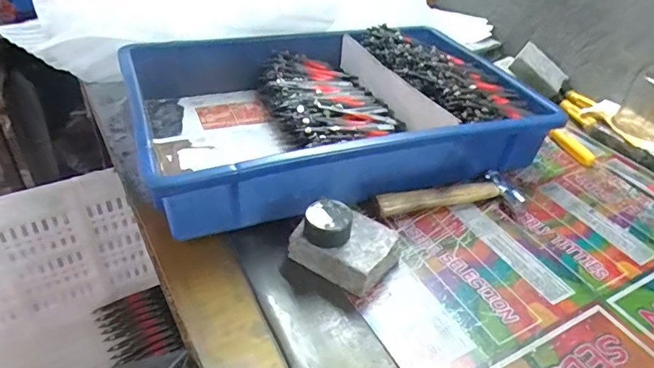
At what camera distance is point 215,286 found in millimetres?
363

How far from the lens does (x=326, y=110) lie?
50.6cm

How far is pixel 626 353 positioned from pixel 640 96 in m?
0.371

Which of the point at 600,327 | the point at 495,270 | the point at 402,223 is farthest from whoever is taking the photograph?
the point at 402,223

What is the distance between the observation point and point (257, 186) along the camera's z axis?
377 mm

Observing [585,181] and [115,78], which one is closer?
[585,181]

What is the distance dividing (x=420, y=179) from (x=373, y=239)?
0.400 feet

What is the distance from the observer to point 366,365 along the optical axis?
0.320m

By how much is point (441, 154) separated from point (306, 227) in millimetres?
165

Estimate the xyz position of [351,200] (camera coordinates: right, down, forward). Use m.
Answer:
(0.024, 0.016, 0.451)

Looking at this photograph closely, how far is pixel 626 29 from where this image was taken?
60.8cm

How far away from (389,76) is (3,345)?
2.227ft

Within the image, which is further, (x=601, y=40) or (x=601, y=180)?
(x=601, y=40)

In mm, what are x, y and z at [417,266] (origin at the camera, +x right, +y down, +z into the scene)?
(79, 71, 397)

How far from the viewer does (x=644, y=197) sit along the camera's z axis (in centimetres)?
49.4

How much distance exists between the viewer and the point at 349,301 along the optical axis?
14.29 inches

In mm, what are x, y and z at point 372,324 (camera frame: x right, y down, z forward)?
(35, 107, 351)

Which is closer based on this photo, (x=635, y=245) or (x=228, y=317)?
(x=228, y=317)

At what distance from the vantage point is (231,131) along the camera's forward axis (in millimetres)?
537

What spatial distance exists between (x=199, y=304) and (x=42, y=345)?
0.545m

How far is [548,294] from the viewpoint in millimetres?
380

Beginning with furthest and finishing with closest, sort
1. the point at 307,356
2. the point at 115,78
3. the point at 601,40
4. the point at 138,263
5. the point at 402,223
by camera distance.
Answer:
the point at 138,263, the point at 601,40, the point at 115,78, the point at 402,223, the point at 307,356

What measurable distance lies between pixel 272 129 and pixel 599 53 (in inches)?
18.91
